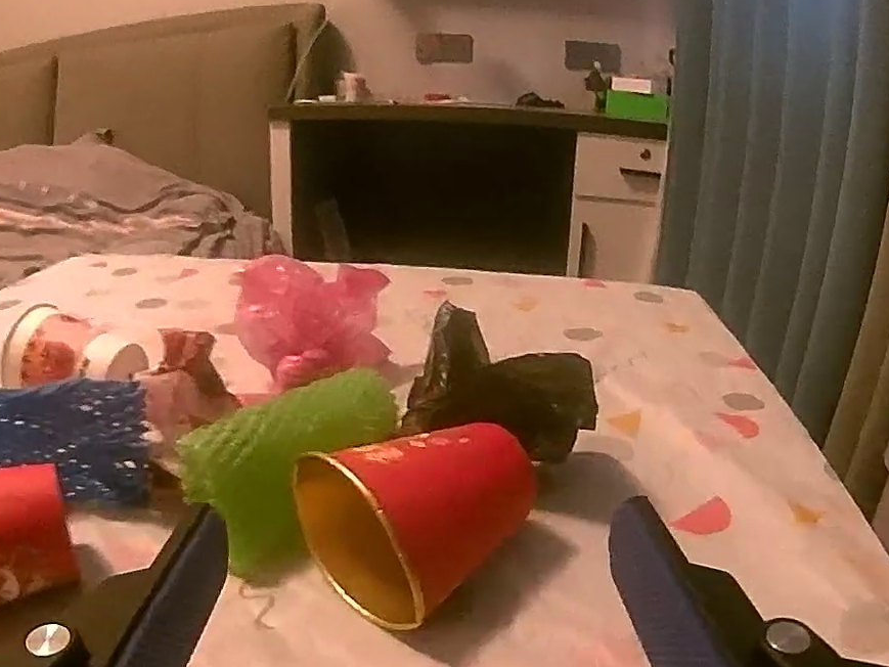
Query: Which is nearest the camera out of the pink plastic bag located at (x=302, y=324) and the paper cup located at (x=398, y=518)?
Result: paper cup
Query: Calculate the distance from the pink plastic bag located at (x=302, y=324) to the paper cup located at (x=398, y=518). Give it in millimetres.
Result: 206
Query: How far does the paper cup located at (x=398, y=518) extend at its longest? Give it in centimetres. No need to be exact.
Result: 10
